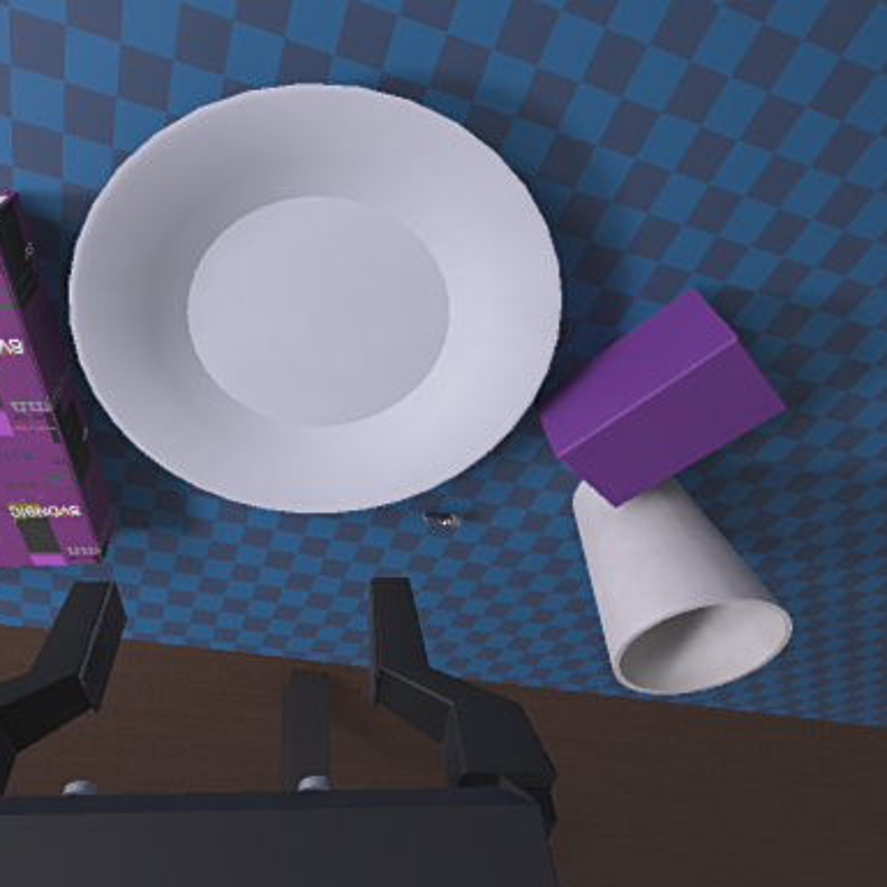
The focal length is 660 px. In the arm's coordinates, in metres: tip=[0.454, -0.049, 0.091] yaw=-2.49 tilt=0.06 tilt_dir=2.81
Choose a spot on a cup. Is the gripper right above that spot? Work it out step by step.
Cup: at (668, 576)
Going straight down, the gripper lands at: (275, 244)
Offset right in the picture ≈ 0.180 m
Offset up in the picture ≈ -0.131 m
Picture right, in the arm's axes = (cos(yaw), sin(yaw)) = (cos(-2.49), sin(-2.49)) = (-0.795, -0.606)
Picture up, in the arm's axes = (-sin(yaw), cos(yaw)) = (0.606, -0.795)
Move = offset right × picture right + offset up × picture up = 0.180 × (-0.795, -0.606) + (-0.131) × (0.606, -0.795) = (-0.222, -0.005) m
Goal = tip + move = (0.454, -0.049) + (-0.222, -0.005) = (0.232, -0.054) m
Distance to move = √((-0.222)² + (-0.005)²) = 0.222 m
Lined up (within 0.02 m)? 0.222 ≥ 0.02, so no
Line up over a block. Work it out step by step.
Block: at (657, 400)
Going straight down, the gripper lands at: (275, 244)
Offset right in the picture ≈ 0.168 m
Offset up in the picture ≈ -0.058 m
Picture right, in the arm's axes = (cos(yaw), sin(yaw)) = (cos(-2.49), sin(-2.49)) = (-0.795, -0.606)
Picture up, in the arm's axes = (-sin(yaw), cos(yaw)) = (0.606, -0.795)
Move = offset right × picture right + offset up × picture up = 0.168 × (-0.795, -0.606) + (-0.058) × (0.606, -0.795) = (-0.169, -0.056) m
Goal = tip + move = (0.454, -0.049) + (-0.169, -0.056) = (0.285, -0.105) m
Distance to move = √((-0.169)² + (-0.056)²) = 0.178 m
Lined up before the move (within 0.02 m)? 0.178 ≥ 0.02, so no
